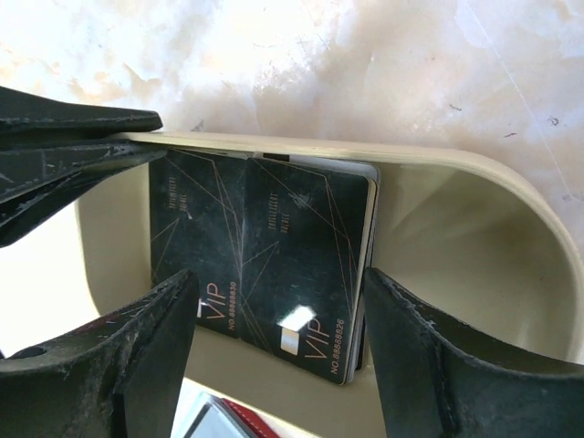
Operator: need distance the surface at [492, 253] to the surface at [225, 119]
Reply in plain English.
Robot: 12.2 cm
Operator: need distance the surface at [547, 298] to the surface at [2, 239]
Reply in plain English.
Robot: 19.0 cm
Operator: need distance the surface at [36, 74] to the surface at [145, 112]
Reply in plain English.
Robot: 13.6 cm
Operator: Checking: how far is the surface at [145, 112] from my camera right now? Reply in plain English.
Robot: 15.6 cm, roughly.
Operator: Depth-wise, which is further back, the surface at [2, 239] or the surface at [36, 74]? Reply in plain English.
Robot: I think the surface at [36, 74].
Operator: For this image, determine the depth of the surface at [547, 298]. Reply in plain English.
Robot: Somewhere near 12.9 cm.
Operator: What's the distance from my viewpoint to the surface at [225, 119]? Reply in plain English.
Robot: Estimated at 17.9 cm.
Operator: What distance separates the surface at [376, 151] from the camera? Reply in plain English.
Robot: Roughly 12.0 cm.
